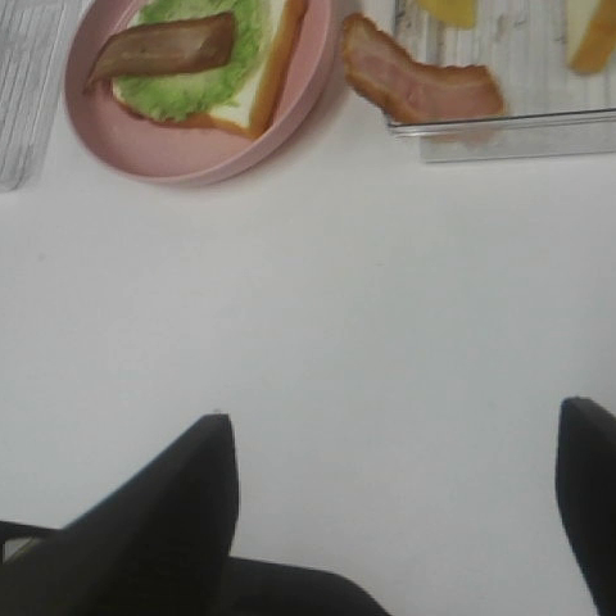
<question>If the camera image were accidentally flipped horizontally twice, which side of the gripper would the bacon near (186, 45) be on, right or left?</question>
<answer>left</answer>
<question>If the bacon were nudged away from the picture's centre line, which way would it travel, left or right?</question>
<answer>left</answer>
